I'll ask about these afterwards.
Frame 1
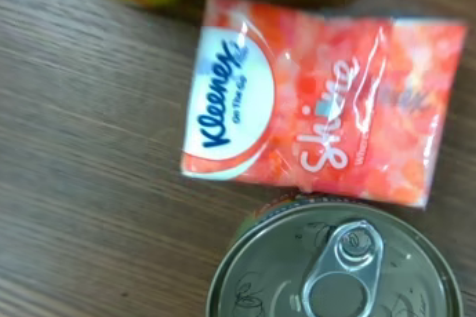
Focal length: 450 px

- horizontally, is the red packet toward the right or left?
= right
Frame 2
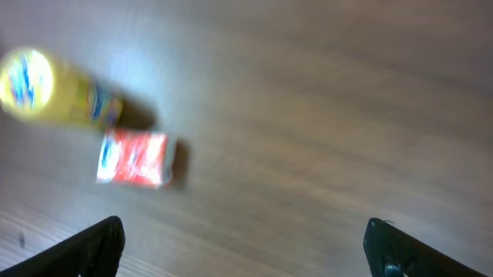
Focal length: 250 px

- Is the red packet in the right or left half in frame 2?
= left
